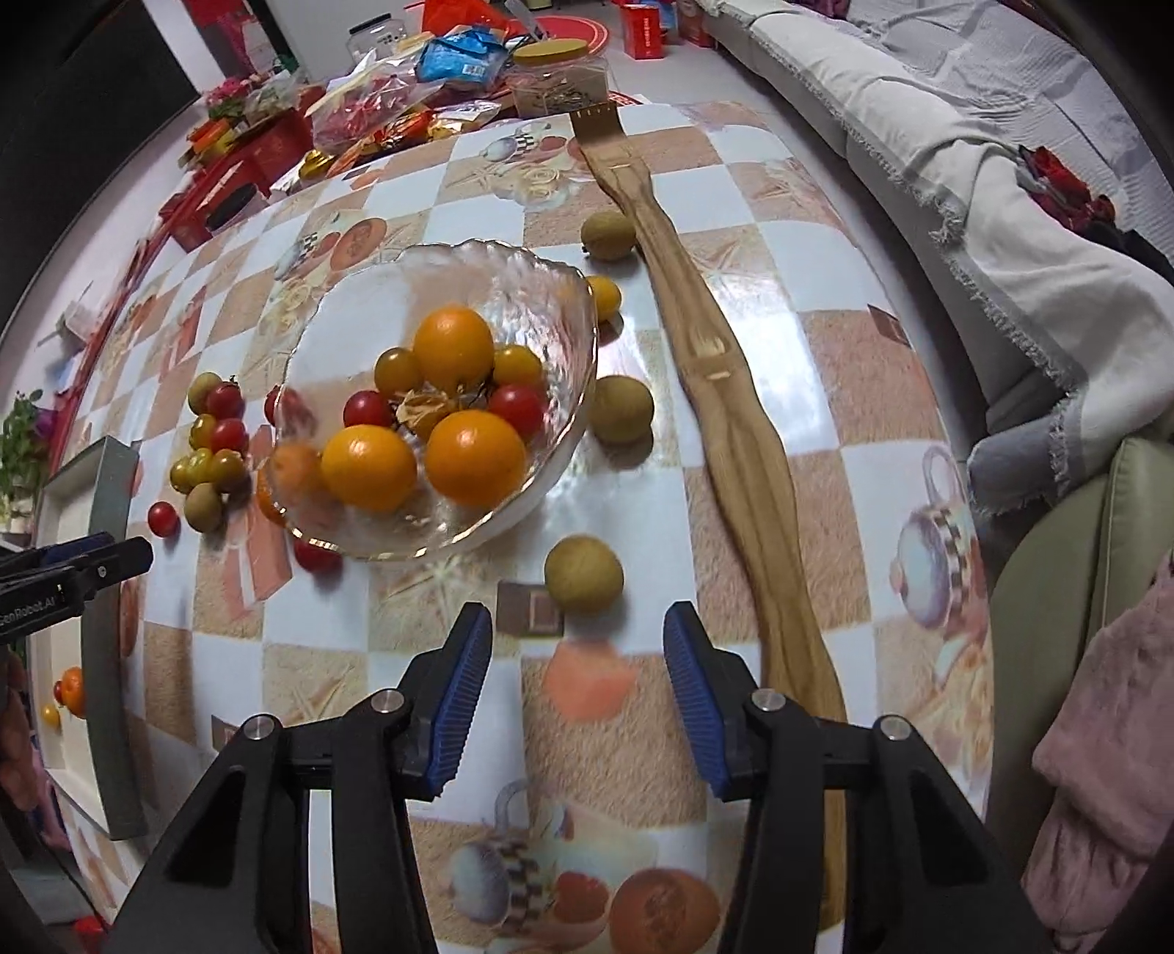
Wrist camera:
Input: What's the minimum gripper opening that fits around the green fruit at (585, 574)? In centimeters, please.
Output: It's about 2.6 cm across.
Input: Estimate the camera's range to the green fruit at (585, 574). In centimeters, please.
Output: It's roughly 13.9 cm from the lens.
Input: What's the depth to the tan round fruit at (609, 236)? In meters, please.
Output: Maybe 0.192 m.
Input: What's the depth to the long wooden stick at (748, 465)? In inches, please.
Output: Maybe 6.1 in.
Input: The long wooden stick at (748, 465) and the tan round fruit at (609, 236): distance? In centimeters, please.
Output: approx 13.0 cm
